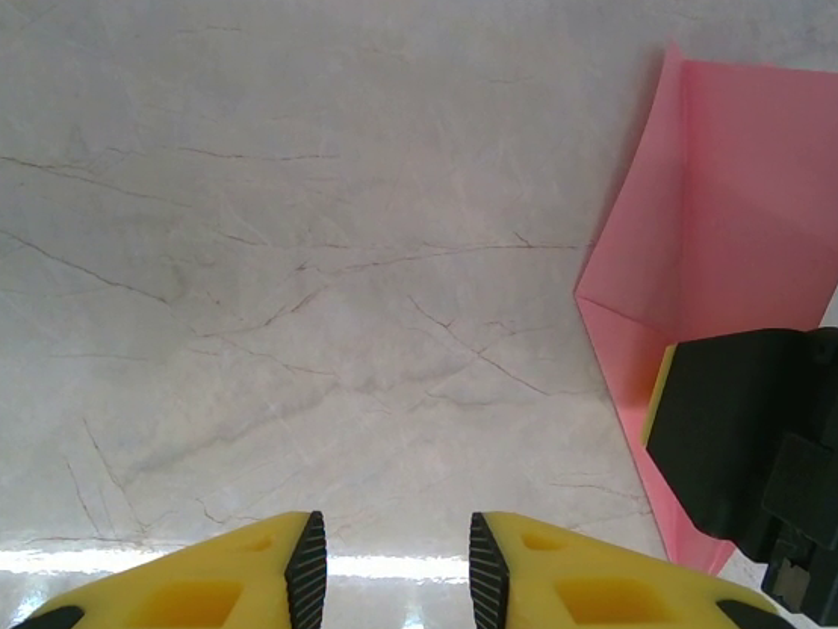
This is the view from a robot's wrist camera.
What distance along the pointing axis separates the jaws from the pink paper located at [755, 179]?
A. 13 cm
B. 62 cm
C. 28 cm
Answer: A
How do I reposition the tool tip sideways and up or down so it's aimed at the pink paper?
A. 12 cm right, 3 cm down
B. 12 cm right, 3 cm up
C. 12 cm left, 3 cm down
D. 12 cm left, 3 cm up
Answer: B
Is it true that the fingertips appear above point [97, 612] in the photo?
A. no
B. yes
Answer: B
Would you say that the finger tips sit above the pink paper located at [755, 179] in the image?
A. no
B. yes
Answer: A
